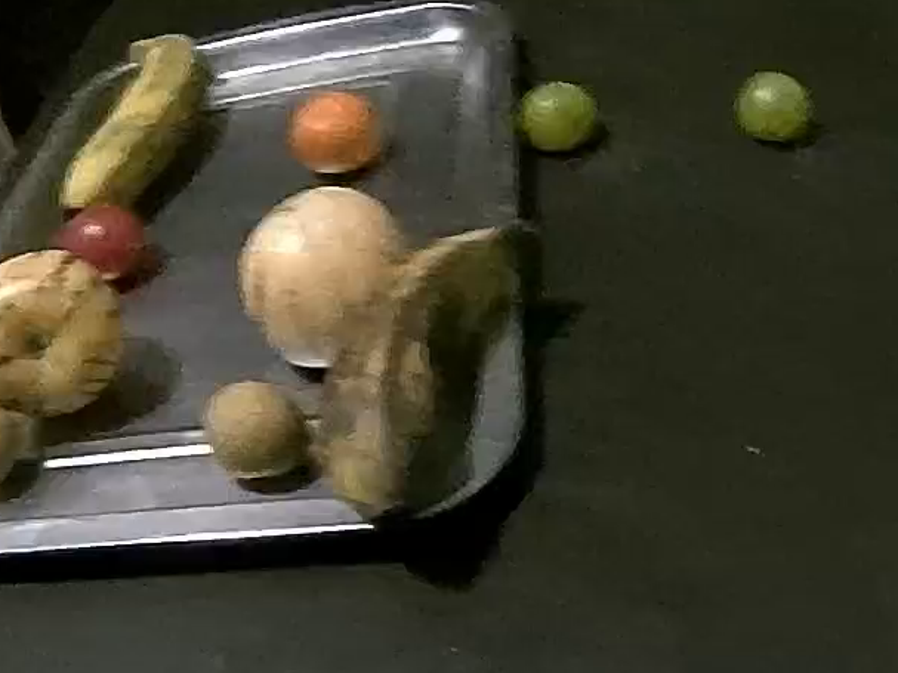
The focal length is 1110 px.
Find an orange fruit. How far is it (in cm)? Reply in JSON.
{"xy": [338, 129], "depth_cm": 40.2}
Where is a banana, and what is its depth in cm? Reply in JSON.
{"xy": [132, 136], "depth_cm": 41.5}
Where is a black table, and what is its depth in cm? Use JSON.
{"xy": [724, 558], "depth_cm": 27.3}
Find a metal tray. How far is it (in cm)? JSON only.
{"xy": [12, 513], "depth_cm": 32.4}
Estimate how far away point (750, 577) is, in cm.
26.7
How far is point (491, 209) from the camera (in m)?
0.361
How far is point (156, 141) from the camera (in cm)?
42.5
